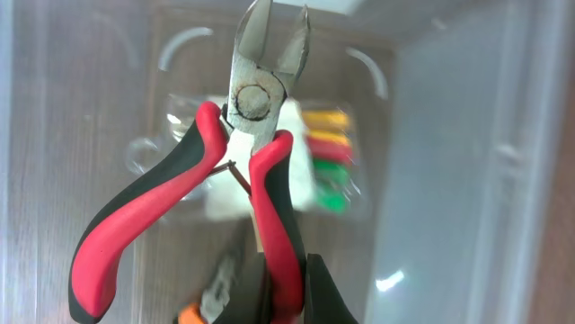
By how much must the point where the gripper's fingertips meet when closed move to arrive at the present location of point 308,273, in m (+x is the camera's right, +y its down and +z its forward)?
(0.006, -0.005, -0.018)

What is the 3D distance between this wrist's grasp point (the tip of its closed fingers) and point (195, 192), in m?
0.112

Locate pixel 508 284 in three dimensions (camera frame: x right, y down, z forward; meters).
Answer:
(0.180, 0.100, 0.233)

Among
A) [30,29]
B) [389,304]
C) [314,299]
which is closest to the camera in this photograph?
[314,299]

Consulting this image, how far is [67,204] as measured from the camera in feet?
0.586

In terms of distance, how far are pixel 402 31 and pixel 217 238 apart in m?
0.191

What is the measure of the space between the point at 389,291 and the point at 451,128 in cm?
13.0

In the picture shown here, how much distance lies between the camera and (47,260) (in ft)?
0.588

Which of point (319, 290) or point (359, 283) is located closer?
point (319, 290)

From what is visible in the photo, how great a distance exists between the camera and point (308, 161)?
0.586 ft

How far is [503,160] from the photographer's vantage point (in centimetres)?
22.4

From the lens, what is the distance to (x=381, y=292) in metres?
0.216

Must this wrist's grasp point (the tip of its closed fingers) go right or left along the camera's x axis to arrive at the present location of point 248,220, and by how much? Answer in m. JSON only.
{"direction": "left", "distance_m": 0.024}

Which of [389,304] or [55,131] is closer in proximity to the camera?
[55,131]

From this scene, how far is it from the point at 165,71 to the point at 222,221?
10.2cm

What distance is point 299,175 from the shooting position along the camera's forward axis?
17.8 centimetres

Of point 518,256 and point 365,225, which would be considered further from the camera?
point 518,256

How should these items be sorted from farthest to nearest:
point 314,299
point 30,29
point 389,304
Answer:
point 389,304, point 30,29, point 314,299

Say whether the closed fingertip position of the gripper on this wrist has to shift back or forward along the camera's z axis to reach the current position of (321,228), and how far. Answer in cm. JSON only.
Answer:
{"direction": "forward", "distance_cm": 11.0}

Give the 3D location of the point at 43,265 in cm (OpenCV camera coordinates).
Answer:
(-15.0, 6.5, 17.9)

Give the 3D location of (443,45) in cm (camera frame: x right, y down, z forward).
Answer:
(11.5, -8.3, 20.9)

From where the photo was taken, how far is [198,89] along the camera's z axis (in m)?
0.185

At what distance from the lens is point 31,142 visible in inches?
6.81

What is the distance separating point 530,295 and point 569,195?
0.087 m

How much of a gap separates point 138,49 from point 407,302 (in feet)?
0.844

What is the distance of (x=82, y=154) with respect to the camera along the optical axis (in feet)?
0.583
